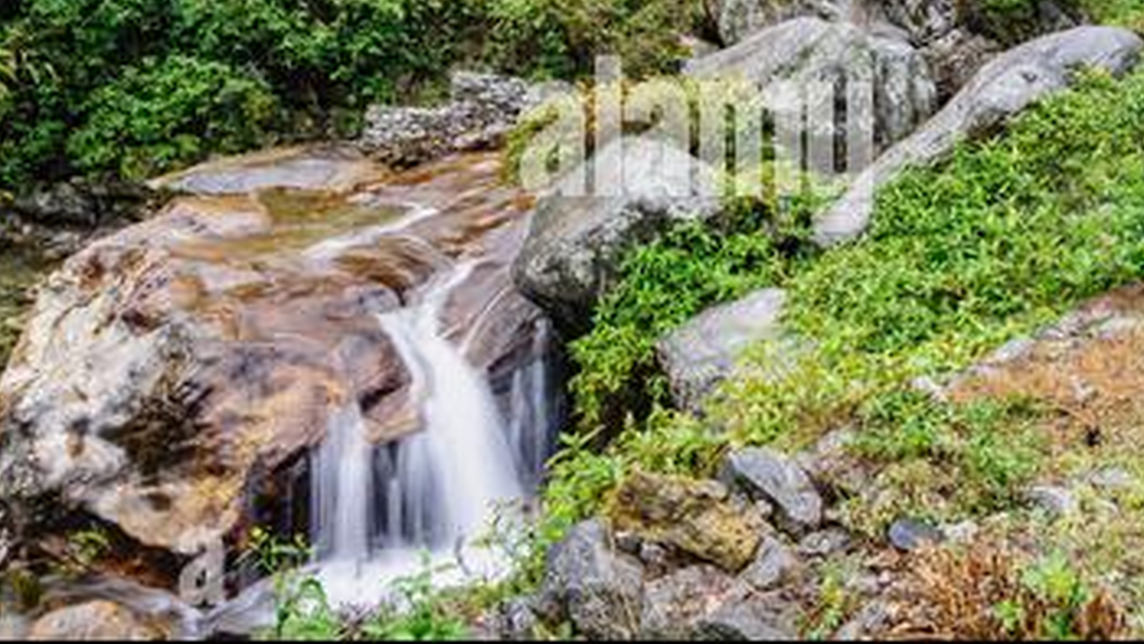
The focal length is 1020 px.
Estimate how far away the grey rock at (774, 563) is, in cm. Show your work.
Opposite edges: (788, 543), (756, 589)
Physical size ≈ 28.7 cm
Apparent size = √((788 - 756)² + (589 - 543)²) = 56 px
Distance = focal length × physical size / apparent size = 1020 × 28.7 / 56 = 522.8 cm
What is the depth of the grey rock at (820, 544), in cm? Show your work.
Opposite edges: (797, 550), (850, 538)
Physical size ≈ 28.7 cm
Apparent size = √((850 - 797)² + (550 - 538)²) = 54 px
Distance = focal length × physical size / apparent size = 1020 × 28.7 / 54 = 542.1 cm
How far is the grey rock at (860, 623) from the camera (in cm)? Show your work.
Opposite edges: (841, 640), (883, 604)
Physical size ≈ 25.6 cm
Apparent size = √((883 - 841)² + (640 - 604)²) = 55 px
Distance = focal length × physical size / apparent size = 1020 × 25.6 / 55 = 474.8 cm
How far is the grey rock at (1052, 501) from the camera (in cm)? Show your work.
Opposite edges: (1026, 499), (1079, 499)
Physical size ≈ 29.1 cm
Apparent size = 1079 - 1026 = 53 px
Distance = focal length × physical size / apparent size = 1020 × 29.1 / 53 = 560.0 cm
